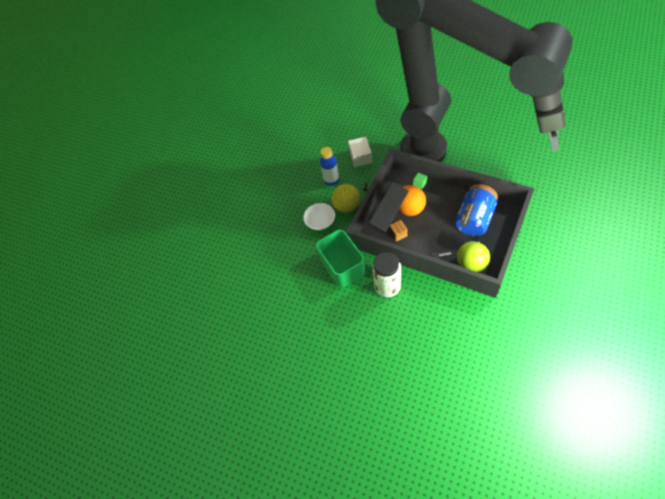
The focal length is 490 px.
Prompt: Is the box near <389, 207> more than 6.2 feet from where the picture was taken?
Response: Nope

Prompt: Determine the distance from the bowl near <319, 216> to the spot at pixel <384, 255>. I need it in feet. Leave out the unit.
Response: 1.0

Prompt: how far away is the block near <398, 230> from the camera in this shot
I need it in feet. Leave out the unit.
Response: 4.3

